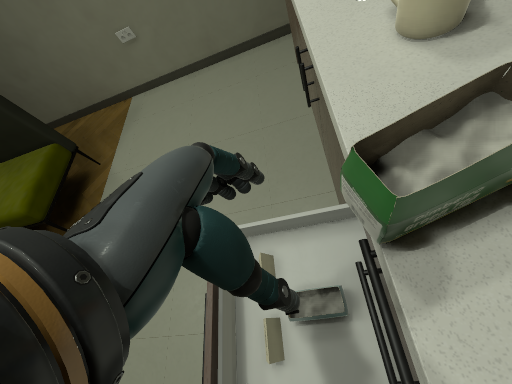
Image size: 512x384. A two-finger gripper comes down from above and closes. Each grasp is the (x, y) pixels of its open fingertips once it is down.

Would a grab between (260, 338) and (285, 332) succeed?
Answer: Yes

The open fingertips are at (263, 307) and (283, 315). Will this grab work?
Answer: No

